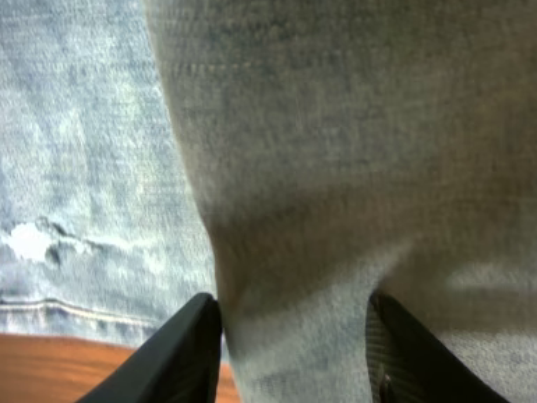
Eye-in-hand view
* **the grey cloth at (x=449, y=69) left or right of hand:** right
* **the grey cloth at (x=449, y=69) along-axis offset from the gripper tips (cm):** 3.9
* **the denim at (x=433, y=128) along-axis offset from the gripper tips (cm):** 3.7
* **the denim at (x=433, y=128) L/R of the jaws:** right
